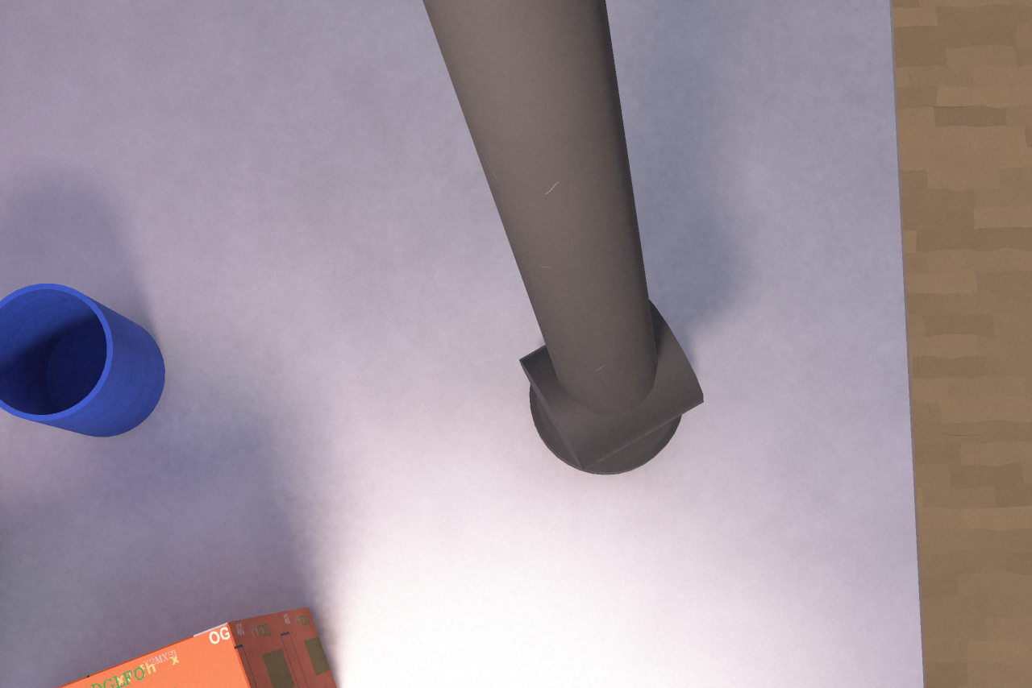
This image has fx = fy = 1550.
the surface at <609, 0> to the surface at <111, 669> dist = 47.9 centimeters
farther one between the surface at <628, 367> and the surface at <532, 262> = the surface at <628, 367>
depth of the surface at <817, 548> = 85.8 centimeters
the surface at <256, 349> distance from lens = 88.2 centimeters
the surface at <959, 218> depth estimate = 180.2 centimeters
